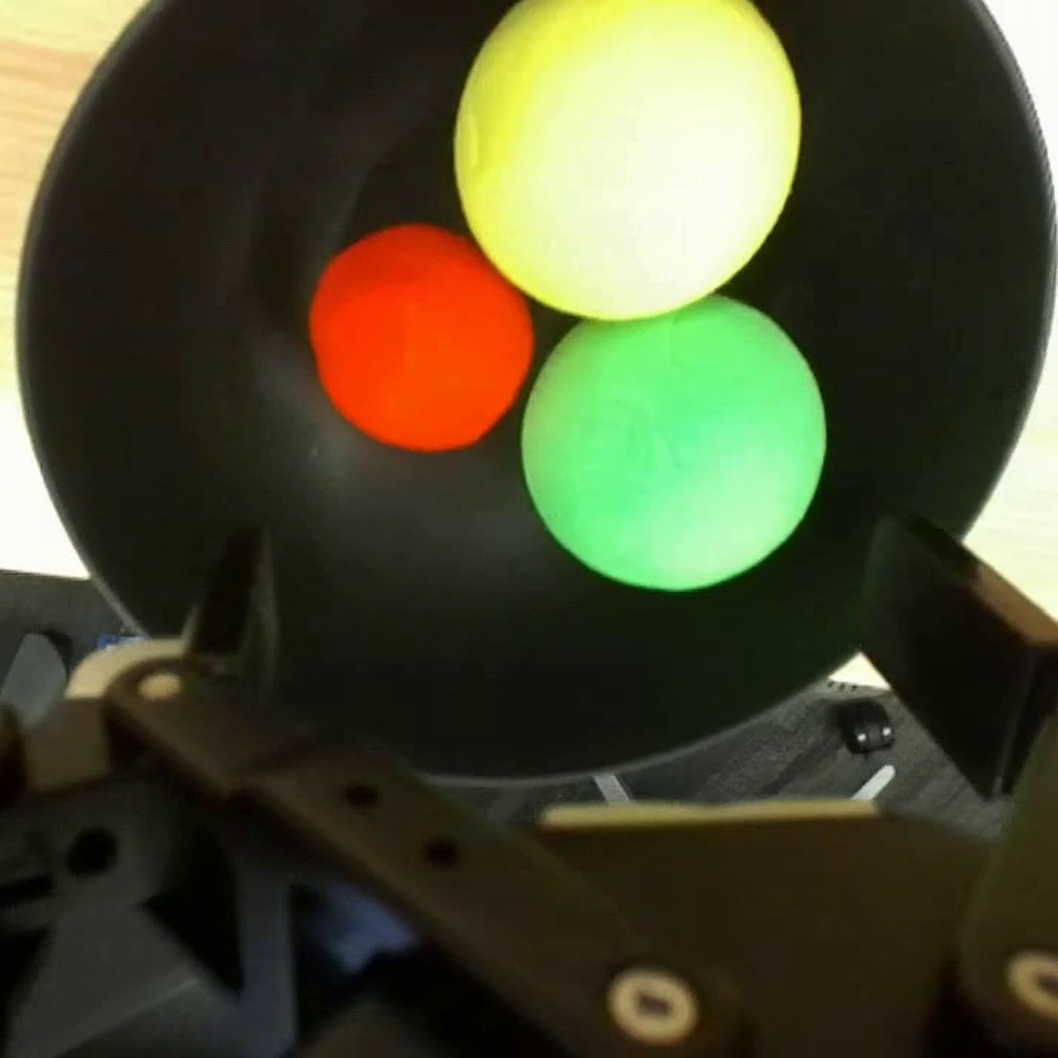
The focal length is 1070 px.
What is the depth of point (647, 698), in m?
0.227
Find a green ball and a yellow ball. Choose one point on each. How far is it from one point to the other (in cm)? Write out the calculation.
Green ball: pixel (672, 443), depth: about 19.2 cm
Yellow ball: pixel (626, 130), depth: about 16.8 cm
Gap in the image plane: about 4.9 cm
Depth gap = 19.2 - 16.8 = 2.4 cm
Distance = sqrt(gap in the image plane^2 + depth gap^2) = sqrt(4.9^2 + 2.4^2) = 5.5 cm
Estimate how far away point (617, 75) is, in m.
0.166
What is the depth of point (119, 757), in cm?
10.9
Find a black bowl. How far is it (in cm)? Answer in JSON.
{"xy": [254, 149], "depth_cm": 20.1}
